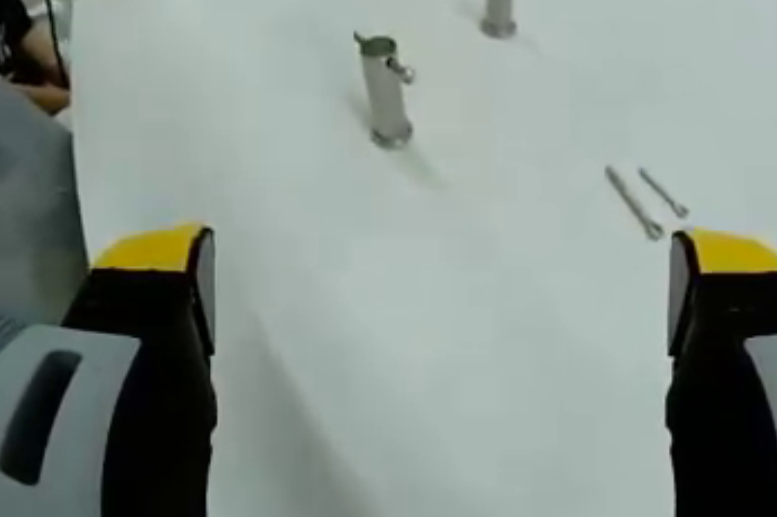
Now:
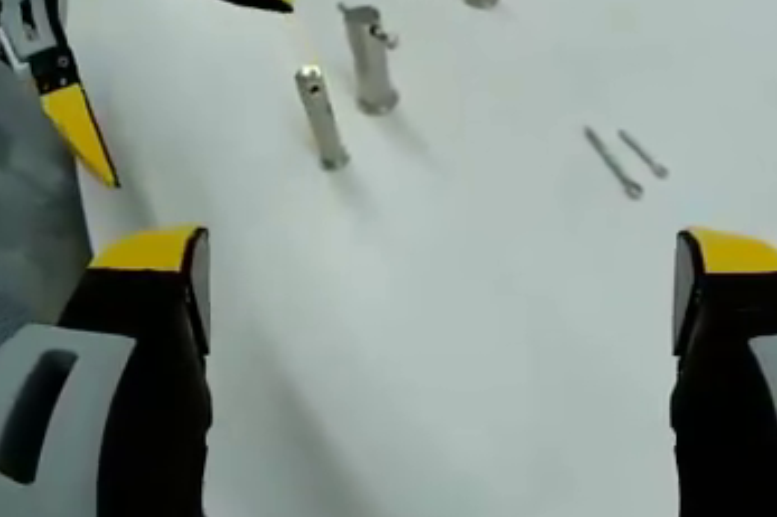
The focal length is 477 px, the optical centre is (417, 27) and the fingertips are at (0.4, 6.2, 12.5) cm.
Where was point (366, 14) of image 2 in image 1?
[382, 45]
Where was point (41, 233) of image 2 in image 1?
[37, 245]
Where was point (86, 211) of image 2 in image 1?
[83, 223]
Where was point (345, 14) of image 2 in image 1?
[362, 45]
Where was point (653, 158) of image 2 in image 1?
[674, 199]
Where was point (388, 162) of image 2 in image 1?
[402, 191]
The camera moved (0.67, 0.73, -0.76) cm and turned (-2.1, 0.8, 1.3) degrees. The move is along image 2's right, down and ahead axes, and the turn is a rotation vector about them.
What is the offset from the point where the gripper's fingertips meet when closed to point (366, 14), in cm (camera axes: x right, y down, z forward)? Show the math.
In image 1: (382, 45)
Lens distortion: small
Without the rotation = (382, 45) rotated by (2.1, -0.8, -1.3) degrees = (376, 28)
Parallax in y = 28 - 14 = 14 px
Pixels from centre = 28 - 27 = 1 px
Depth = (focal length * move down - pixels from centre * move ahead) / parallax = (477 * 0.73 - 1 * (-0.76)) / 14 = (348.21 - (-0.76)) / 14 = 348.97 / 14 = 24.9 cm
Right of the camera = (x - centre x) * depth / focal length = (366 - 417) * 24.9 / 477 = -2.7 cm
Down from the camera = (y - centre y) * depth / focal length = (14 - 27) * 24.9 / 477 = -0.7 cm
From the fingertips = (right, down, depth) - fingertips = (-2.7, -0.7, 24.9) - (0.4, 6.2, 12.5) = (-3.1, -6.9, 12.4) cm
Between the fingers? no
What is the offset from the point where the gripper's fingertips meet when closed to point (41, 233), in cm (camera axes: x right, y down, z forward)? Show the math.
In image 1: (37, 245)
Lens distortion: too large to triangulate
Depth by eye ~ 20.8 cm
Right of the camera ~ -23.6 cm
Down from the camera ~ 13.0 cm
From the fingertips = (right, down, depth) - fingertips = (-23.6, 13.0, 20.8) - (0.4, 6.2, 12.5) = (-24.0, 6.8, 8.3) cm
Between the fingers? no
